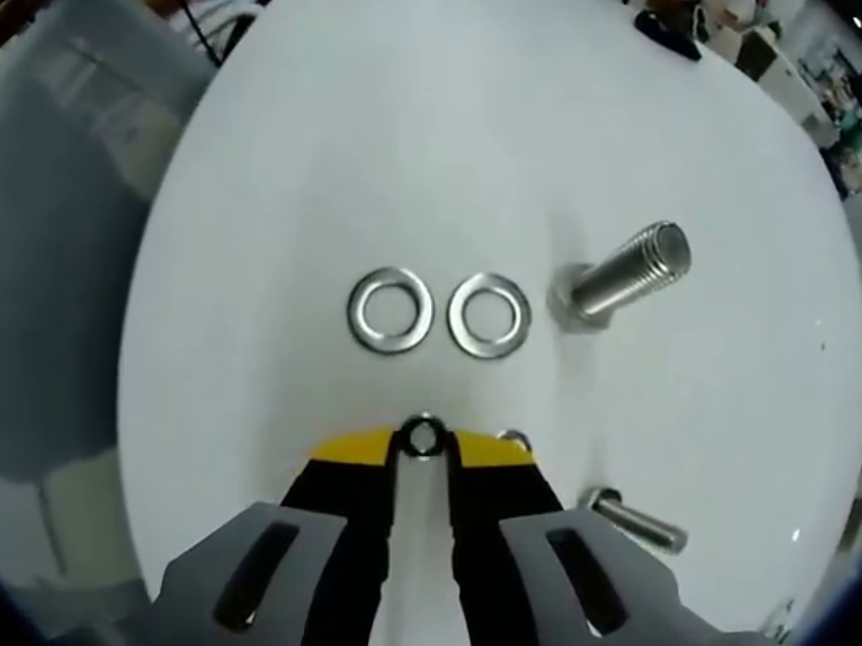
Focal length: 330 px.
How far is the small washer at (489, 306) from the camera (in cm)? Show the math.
Real size ≈ 3.6 cm
Opposite edges: (489, 273), (489, 358)
Apparent size = 358 - 273 = 85 px
Distance = focal length * real size / apparent size = 330 * 3.6 / 85 = 14.0 cm
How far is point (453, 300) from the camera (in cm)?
13.6
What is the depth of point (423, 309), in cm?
13.5
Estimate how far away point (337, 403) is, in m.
0.124
